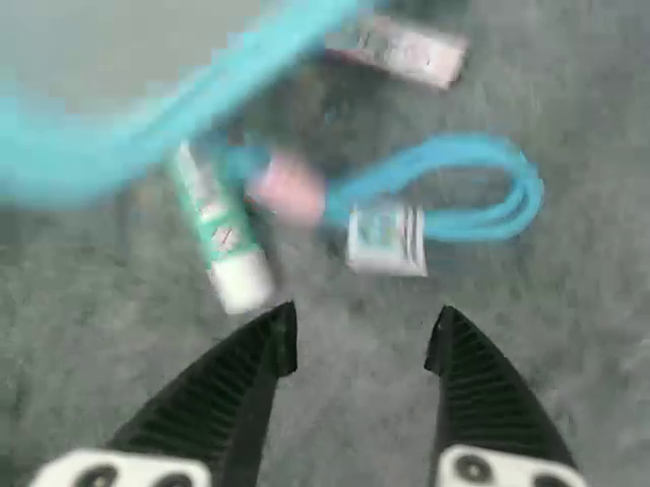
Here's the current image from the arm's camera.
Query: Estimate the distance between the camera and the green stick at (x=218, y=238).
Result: 17.5 centimeters.
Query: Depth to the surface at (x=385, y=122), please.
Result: 18.8 centimeters.
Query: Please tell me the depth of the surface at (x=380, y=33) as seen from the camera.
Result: 18.2 centimeters.
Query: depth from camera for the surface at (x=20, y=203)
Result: 17.9 centimeters.
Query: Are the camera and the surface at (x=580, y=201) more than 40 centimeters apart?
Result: No.
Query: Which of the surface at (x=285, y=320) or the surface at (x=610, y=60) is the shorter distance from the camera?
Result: The surface at (x=285, y=320).
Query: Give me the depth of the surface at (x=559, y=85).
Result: 19.3 centimeters.
